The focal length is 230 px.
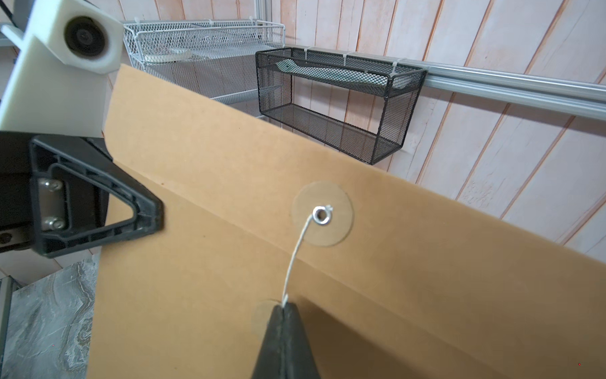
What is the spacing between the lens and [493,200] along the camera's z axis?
43.1cm

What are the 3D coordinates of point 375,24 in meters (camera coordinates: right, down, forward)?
(0.142, -0.305, 0.457)

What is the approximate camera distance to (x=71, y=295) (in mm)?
440

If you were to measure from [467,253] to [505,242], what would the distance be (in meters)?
0.010

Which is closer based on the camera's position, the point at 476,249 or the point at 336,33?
the point at 476,249

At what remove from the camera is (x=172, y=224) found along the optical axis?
4.32 inches

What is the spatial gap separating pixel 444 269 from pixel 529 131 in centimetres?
42.8

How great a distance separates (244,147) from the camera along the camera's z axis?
9.2cm

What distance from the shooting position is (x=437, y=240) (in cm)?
8.0

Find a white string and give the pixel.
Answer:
(302, 234)

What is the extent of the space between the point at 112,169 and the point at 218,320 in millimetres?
93

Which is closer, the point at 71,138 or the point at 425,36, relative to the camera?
the point at 71,138

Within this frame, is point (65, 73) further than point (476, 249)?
Yes

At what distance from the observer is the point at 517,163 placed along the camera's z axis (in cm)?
39.3

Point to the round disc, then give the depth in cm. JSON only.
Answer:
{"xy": [321, 214], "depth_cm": 9.0}

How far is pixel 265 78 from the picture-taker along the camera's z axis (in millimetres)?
553

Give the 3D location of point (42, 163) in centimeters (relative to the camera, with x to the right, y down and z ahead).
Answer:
(-13.9, -1.3, 10.8)

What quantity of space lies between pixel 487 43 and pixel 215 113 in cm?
45.2

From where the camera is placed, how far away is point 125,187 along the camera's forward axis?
0.106m
